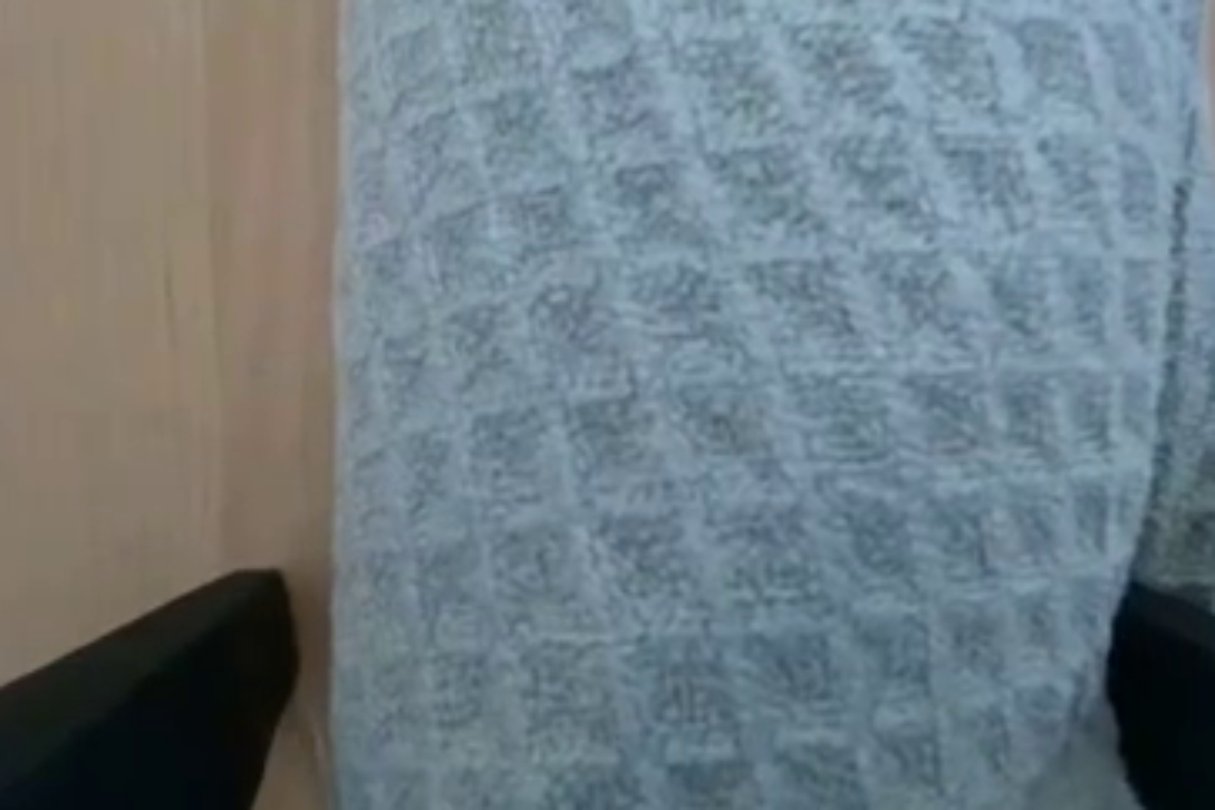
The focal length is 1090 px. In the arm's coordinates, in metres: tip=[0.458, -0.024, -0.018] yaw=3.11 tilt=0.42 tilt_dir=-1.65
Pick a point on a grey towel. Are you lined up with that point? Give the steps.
Grey towel: at (804, 383)
Where the gripper would land: (667, 661)
Gap right in the image ~ 0.005 m
Gap up in the image ~ 0.022 m
Image right, in the arm's axes = (cos(yaw), sin(yaw)) = (cos(3.11), sin(3.11)) = (-1.000, 0.032)
Image up, in the arm's axes = (-sin(yaw), cos(yaw)) = (-0.032, -1.000)
Move = gap right * image right + gap up * image up = 0.005 * (-1.000, 0.032) + 0.022 * (-0.032, -1.000) = (-0.006, -0.022) m
Target = tip + move = (0.458, -0.024) + (-0.006, -0.022) = (0.452, -0.046) m
Length of the move = sqrt((-0.006)**2 + (-0.022)**2) = 0.023 m
Lined up (within 0.02 m)? 0.023 >= 0.02, so no
